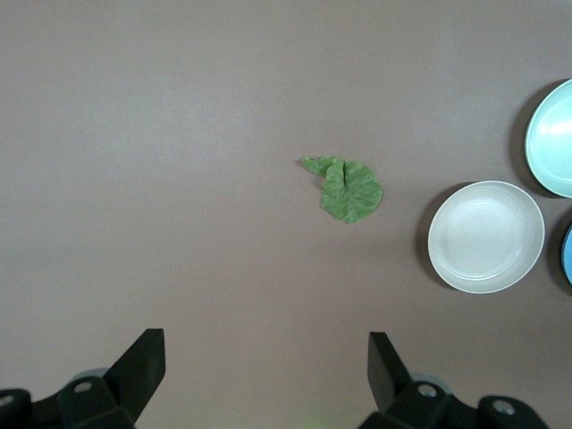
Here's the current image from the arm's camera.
> How broad is the lettuce in centimetres? Roughly is fine. Write numbers in words.
nine centimetres
